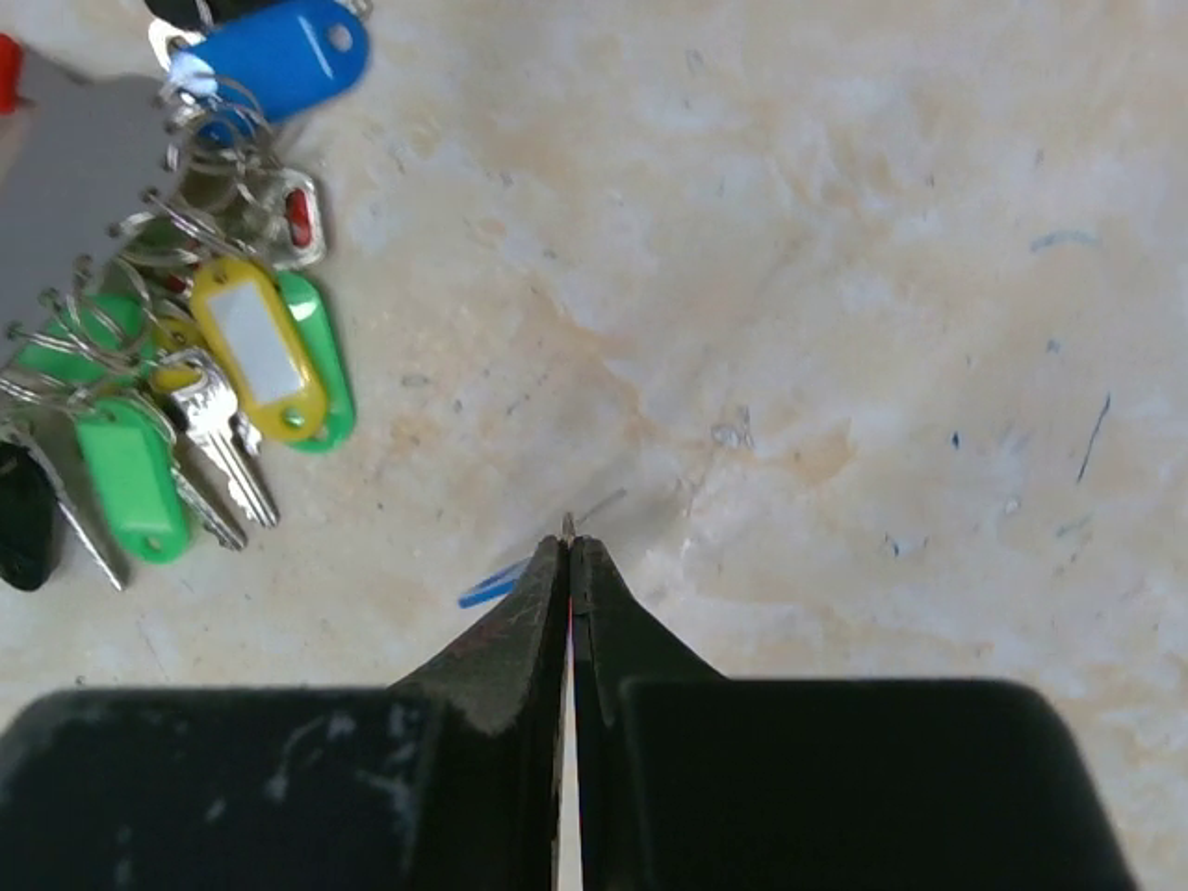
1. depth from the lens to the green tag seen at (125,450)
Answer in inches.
7.4 in
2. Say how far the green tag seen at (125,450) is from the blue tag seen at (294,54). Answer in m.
0.108 m
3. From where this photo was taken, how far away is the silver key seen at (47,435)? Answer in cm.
19.3 cm
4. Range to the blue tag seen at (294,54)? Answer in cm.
17.4 cm
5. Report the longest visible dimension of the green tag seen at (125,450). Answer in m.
0.048 m
